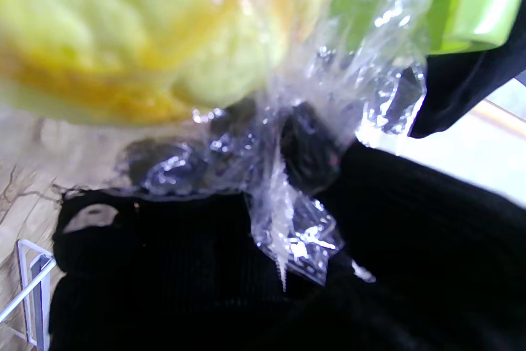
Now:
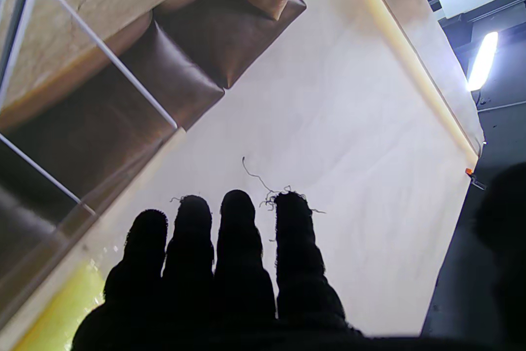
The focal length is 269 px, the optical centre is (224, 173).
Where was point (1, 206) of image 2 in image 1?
out of view
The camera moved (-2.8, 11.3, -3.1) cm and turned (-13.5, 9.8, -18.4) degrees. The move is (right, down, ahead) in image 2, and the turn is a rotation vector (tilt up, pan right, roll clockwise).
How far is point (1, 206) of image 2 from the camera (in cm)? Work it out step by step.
Match in image 1: out of view, so can't triangulate
Estimated depth ~ 37.5 cm
